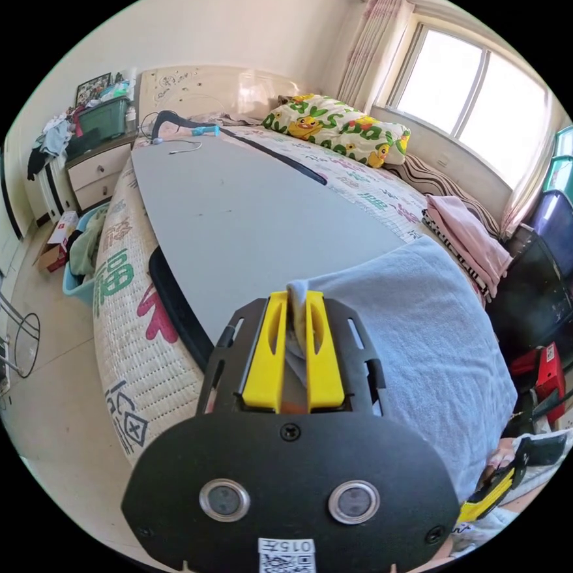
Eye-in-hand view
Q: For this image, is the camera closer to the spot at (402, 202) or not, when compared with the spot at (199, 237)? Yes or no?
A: No
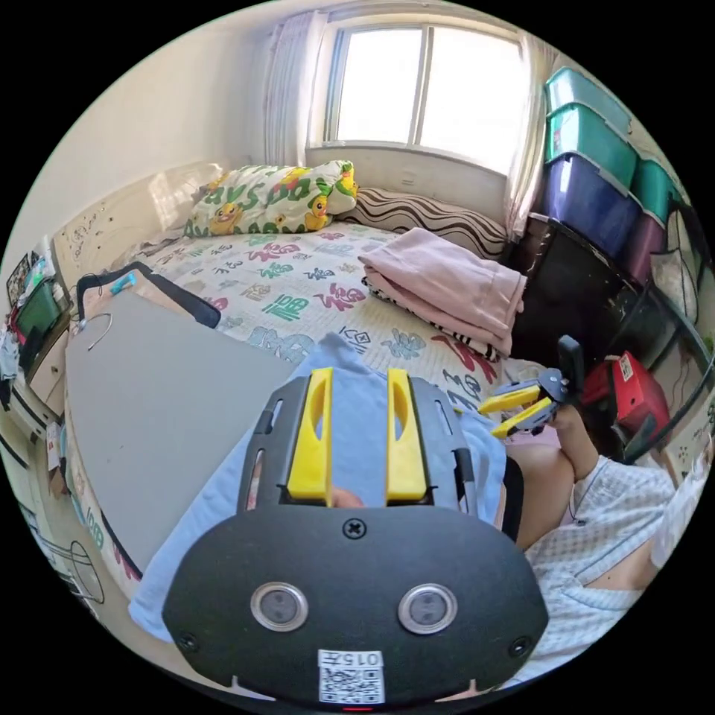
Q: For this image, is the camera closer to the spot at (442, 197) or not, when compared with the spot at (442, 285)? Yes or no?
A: No
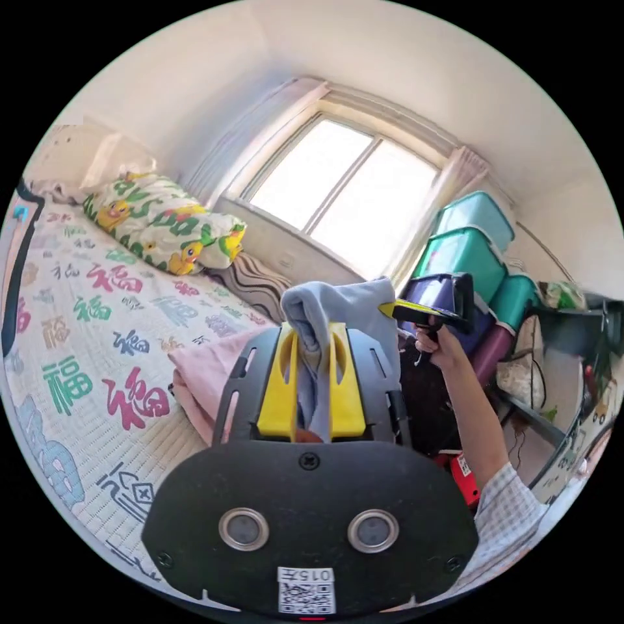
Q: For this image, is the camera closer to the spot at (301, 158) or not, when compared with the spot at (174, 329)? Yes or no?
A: No
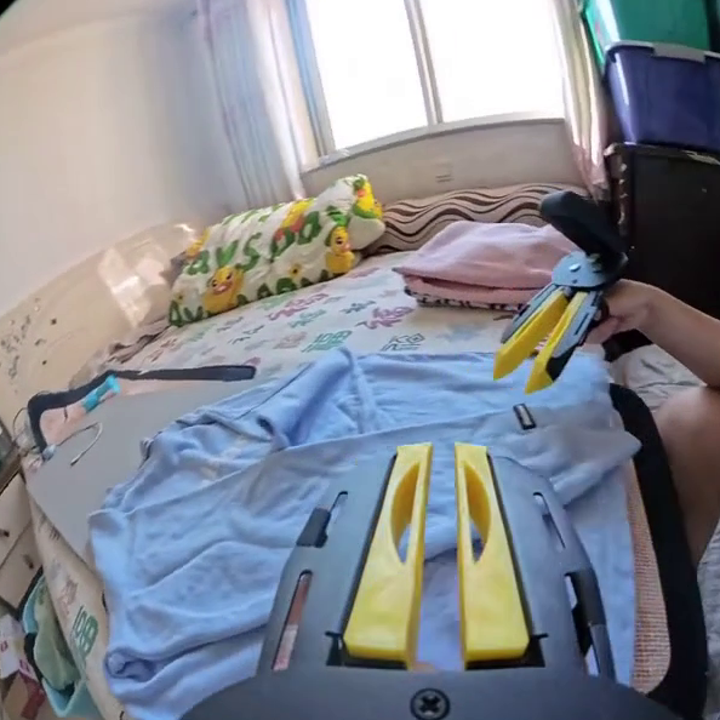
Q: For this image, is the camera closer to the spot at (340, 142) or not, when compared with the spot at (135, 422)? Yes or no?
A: No
